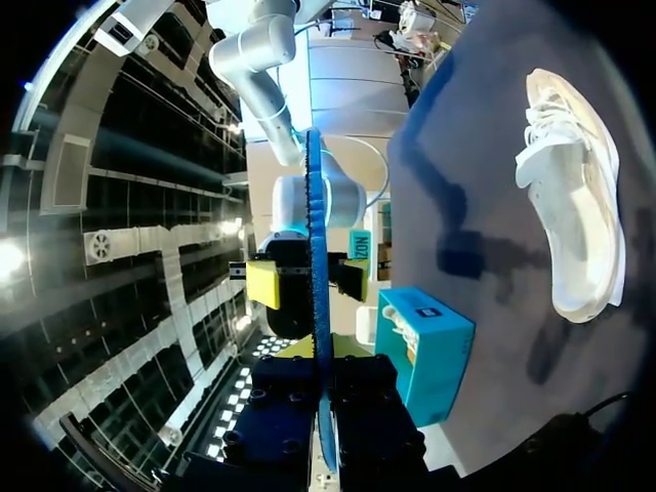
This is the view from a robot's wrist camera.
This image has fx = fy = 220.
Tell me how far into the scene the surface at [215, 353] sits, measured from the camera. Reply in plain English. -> Roughly 5.83 m.
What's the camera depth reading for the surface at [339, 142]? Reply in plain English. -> 2.00 m.
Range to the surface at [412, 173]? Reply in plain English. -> 0.69 m or so.
